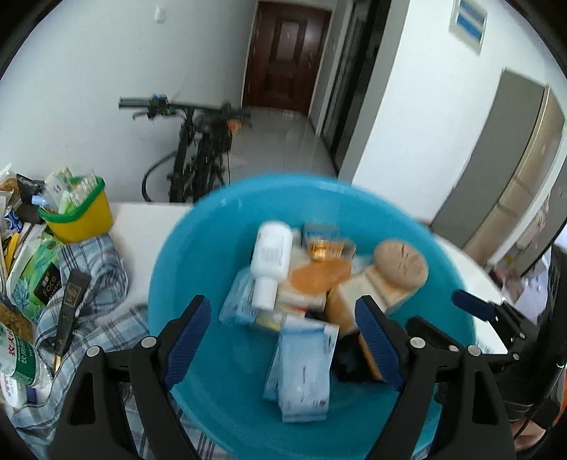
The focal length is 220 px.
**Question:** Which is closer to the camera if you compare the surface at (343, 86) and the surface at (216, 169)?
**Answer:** the surface at (216, 169)

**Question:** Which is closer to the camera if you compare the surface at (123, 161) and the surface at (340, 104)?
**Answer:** the surface at (123, 161)

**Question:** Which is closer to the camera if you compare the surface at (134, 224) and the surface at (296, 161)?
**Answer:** the surface at (134, 224)

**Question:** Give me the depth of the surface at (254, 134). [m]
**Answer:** 2.52 meters

